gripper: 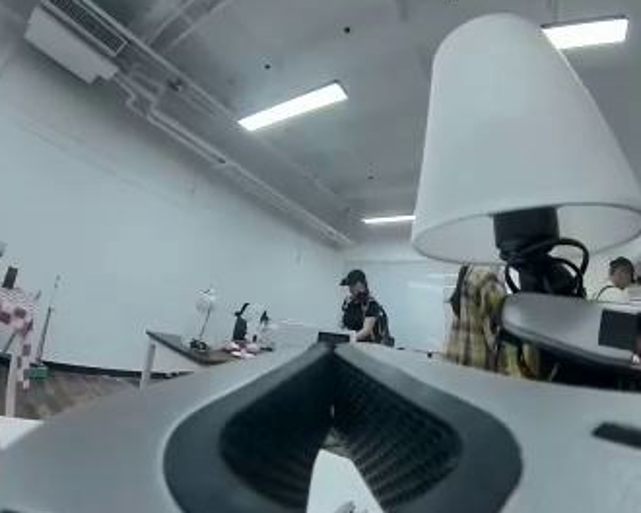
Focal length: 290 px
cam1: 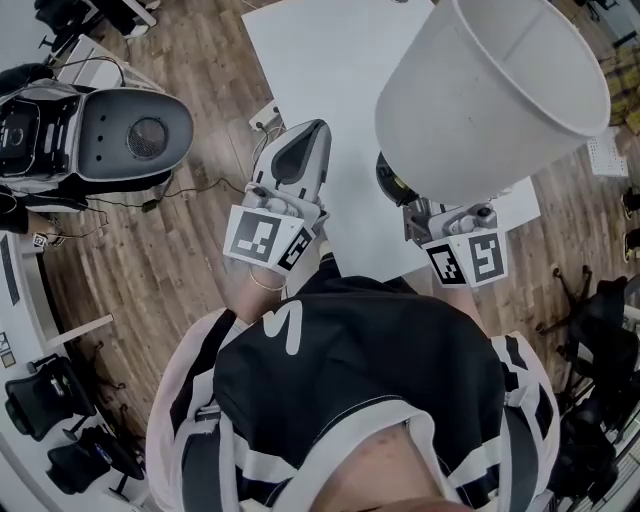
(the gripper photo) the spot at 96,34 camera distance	5.6 feet.
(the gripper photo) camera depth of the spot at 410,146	13.5 feet.
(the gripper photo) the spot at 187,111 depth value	10.6 feet.
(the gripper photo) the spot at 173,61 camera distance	9.1 feet.
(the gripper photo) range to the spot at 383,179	17.5 feet.
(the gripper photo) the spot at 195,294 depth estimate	12.2 feet.
